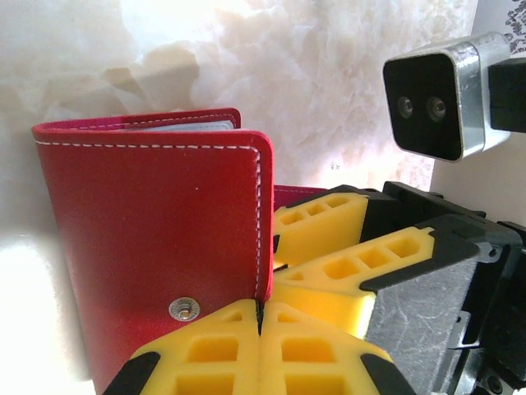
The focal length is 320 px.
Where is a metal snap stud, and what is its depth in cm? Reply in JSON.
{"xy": [185, 309], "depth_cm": 10.0}
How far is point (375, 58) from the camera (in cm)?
26.4
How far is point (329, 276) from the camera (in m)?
0.110
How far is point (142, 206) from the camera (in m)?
0.087
